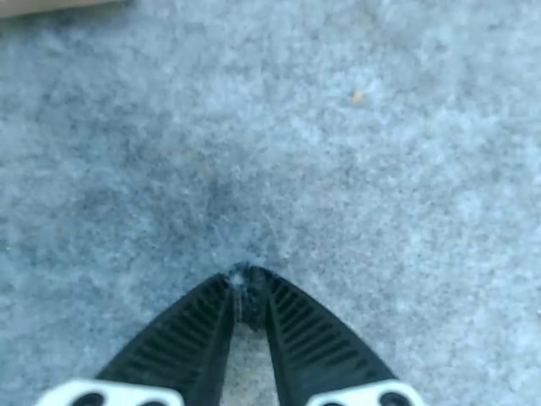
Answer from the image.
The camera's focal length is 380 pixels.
Any idea how far pixel 516,251 is from pixel 404,36? [inches] Answer in JSON. Answer: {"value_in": 2.8}
the depth at pixel 210,41? [inches] Answer in JSON. Answer: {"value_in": 4.3}
Depth reading at pixel 101,233? [inches] Answer in JSON. Answer: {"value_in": 4.7}
closer to camera: pixel 199,338 or pixel 292,81? Answer in JSON. Answer: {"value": "pixel 199,338"}
depth from camera for pixel 209,138
[inches] Answer in JSON. Answer: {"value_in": 4.5}
How far does the camera sit from pixel 516,251? [inches] Answer in JSON. Answer: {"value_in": 4.5}
Pixel 404,36 is how far from the camera? [inches] Answer in JSON. Answer: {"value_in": 4.4}
I need the actual distance from pixel 292,81 to pixel 209,138, not the on-screen one. [inches] Answer in JSON. Answer: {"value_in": 1.2}
